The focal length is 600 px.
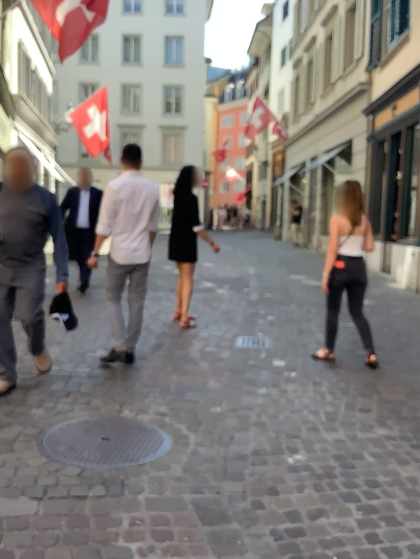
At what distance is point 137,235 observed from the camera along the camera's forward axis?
4.69m

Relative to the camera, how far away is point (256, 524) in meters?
2.50

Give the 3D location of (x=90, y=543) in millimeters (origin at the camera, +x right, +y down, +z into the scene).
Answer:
(-459, 1011, 2283)

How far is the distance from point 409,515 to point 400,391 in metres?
1.81

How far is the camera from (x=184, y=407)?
3.89 m

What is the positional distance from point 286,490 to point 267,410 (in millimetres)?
1086

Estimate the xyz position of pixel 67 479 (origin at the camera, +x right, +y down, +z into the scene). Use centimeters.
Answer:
(-67, 94, 279)

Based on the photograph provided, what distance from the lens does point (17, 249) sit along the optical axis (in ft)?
13.0

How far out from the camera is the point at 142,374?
15.0ft

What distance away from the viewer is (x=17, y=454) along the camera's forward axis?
303 cm

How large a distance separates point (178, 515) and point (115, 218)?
271 cm

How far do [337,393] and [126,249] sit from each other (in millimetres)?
1940

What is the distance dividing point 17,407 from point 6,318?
63cm

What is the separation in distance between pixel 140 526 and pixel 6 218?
2.33 meters

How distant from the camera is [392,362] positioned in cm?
500

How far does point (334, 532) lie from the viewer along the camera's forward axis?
2453 millimetres

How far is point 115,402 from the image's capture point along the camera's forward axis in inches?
155

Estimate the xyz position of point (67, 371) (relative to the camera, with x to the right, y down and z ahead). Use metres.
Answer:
(-1.08, 0.70, 4.51)
